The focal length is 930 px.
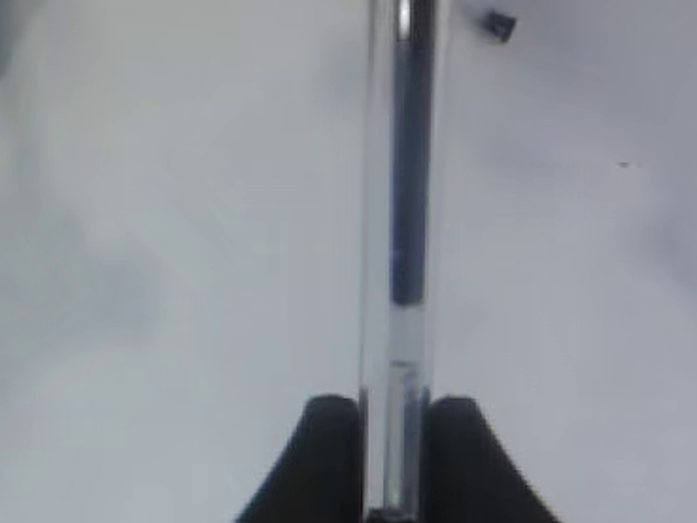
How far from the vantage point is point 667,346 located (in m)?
0.283

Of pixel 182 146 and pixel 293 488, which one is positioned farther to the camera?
pixel 182 146

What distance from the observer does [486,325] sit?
27.8 cm

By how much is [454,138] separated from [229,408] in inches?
4.09

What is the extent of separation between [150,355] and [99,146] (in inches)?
2.45

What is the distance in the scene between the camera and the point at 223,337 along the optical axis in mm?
271

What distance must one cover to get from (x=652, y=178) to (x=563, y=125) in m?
0.032

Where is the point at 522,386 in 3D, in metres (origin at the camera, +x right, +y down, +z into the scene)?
(0.052, 0.037, 0.278)

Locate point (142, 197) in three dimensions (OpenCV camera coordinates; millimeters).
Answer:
(-60, -19, 271)

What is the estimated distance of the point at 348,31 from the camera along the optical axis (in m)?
0.278

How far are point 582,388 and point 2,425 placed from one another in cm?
16.7

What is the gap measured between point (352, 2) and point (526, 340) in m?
0.115

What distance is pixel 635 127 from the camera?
28.5 centimetres

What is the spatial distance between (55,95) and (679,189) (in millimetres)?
189

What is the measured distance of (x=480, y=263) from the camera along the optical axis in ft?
0.914

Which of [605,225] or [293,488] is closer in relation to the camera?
[293,488]

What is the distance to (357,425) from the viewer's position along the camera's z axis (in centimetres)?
10.9

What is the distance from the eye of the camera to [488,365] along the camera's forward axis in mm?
277

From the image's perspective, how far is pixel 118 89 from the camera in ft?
0.891

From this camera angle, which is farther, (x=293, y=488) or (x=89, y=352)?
(x=89, y=352)

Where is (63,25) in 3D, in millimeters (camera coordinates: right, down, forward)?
(-83, -69, 271)
